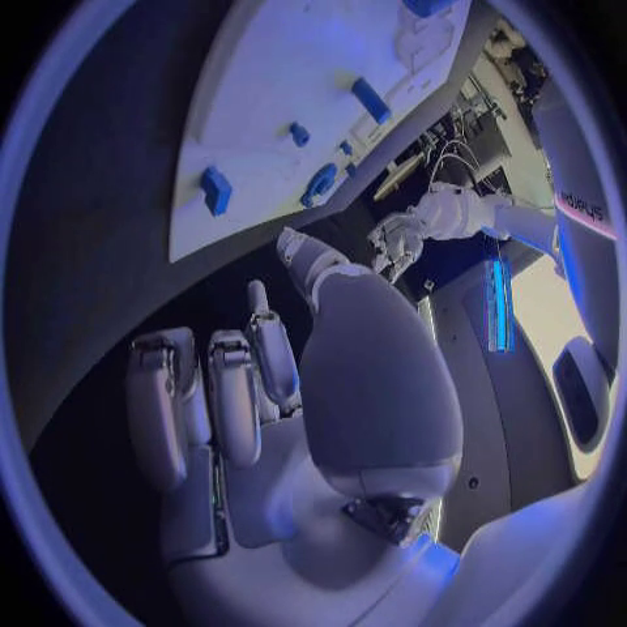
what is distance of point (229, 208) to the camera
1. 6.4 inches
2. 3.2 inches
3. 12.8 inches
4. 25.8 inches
1
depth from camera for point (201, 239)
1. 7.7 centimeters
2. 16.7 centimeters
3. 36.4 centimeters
2
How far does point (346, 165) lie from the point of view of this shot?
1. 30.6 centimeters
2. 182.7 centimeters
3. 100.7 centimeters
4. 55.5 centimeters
1
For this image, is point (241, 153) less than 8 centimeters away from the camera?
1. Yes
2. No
2
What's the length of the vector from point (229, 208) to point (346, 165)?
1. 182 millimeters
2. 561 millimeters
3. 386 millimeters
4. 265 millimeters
4
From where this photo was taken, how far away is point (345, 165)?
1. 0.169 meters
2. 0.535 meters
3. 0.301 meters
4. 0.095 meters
3
